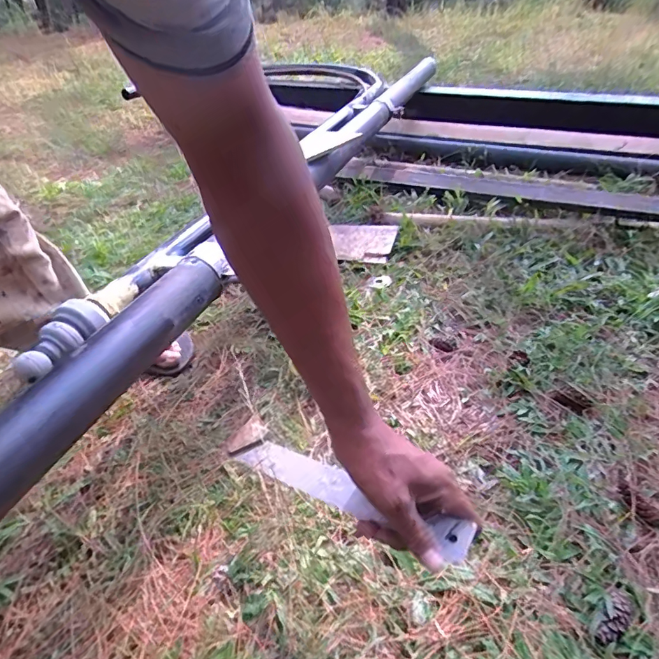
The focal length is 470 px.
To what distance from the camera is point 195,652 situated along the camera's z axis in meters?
0.490

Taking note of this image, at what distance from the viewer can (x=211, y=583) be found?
1.794 ft

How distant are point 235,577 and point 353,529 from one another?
0.150 m

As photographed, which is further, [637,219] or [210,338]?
[637,219]

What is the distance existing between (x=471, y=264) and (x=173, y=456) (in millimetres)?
748

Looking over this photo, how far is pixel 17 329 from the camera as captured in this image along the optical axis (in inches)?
27.94

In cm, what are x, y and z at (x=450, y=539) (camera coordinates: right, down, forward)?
(10.1, 17.5, 39.4)

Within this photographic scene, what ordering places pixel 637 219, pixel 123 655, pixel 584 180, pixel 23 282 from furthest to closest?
pixel 584 180, pixel 637 219, pixel 23 282, pixel 123 655

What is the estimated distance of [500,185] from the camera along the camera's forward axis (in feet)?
4.367

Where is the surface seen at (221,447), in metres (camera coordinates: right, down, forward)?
(-0.159, 0.173, 0.693)

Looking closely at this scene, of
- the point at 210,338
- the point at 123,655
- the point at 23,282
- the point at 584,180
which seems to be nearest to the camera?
the point at 123,655

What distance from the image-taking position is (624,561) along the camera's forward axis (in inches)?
21.93

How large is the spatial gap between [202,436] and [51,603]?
0.264 meters

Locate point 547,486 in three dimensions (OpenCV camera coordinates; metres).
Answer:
(0.288, 0.208, 0.623)

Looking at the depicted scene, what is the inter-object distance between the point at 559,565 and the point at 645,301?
0.612m

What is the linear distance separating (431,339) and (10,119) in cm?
247.6

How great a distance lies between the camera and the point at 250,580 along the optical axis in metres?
0.546

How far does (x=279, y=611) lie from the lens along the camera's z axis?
1.700 feet

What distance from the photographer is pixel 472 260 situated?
108.3 cm

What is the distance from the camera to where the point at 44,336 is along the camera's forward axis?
22.73 inches

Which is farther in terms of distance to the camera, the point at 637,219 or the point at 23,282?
the point at 637,219

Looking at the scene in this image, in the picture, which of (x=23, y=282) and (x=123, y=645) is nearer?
(x=123, y=645)

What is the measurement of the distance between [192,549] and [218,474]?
108 mm
